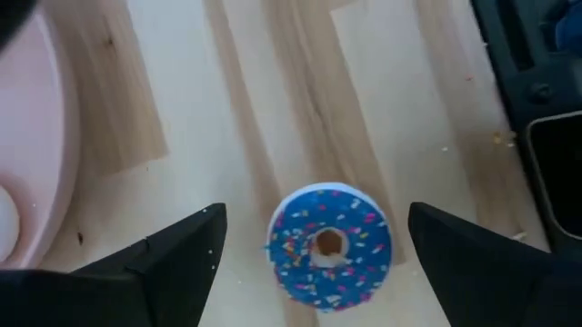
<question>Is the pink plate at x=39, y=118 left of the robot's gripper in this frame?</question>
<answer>Yes.</answer>
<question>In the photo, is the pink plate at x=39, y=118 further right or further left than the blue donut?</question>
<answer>left</answer>
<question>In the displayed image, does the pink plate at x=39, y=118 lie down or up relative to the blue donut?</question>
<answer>up</answer>
